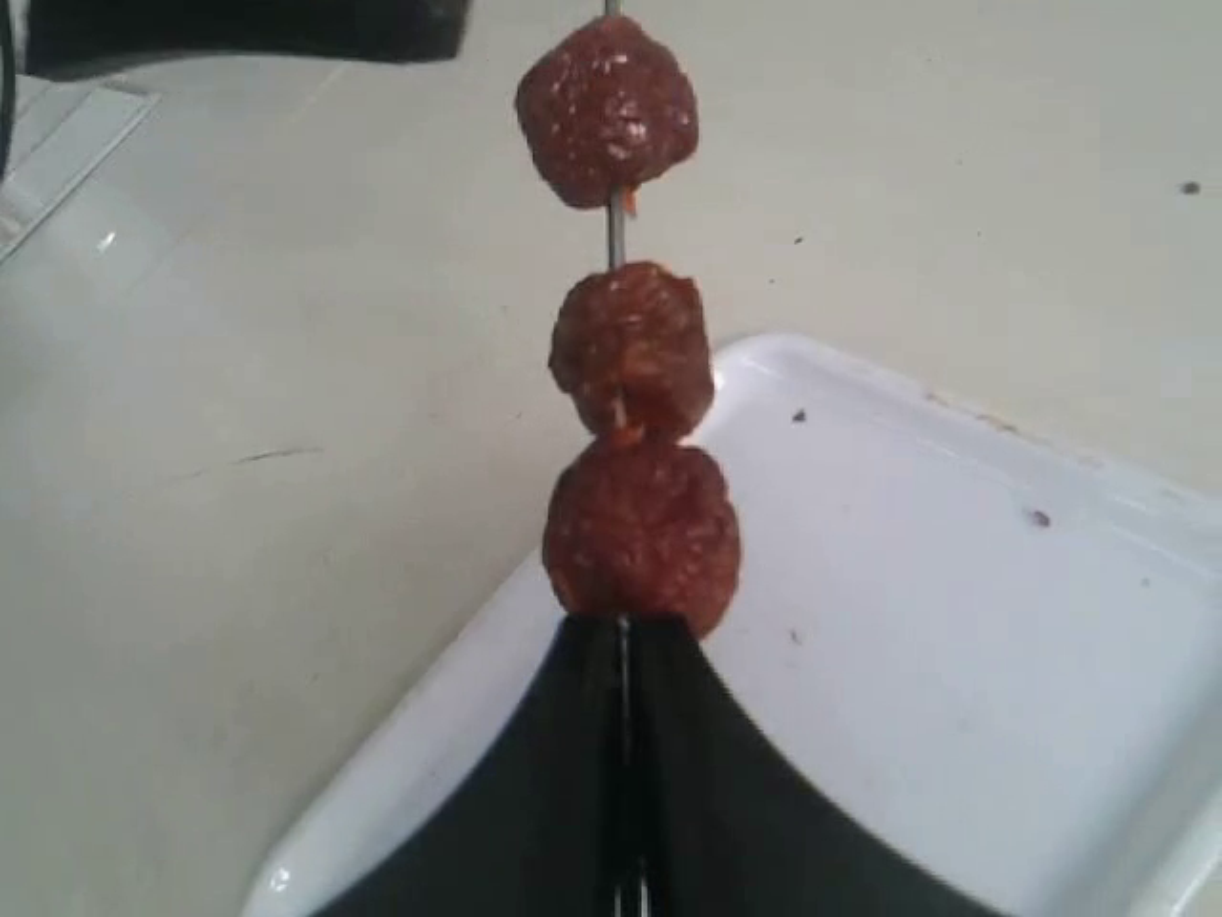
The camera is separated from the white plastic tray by 0.222 m.
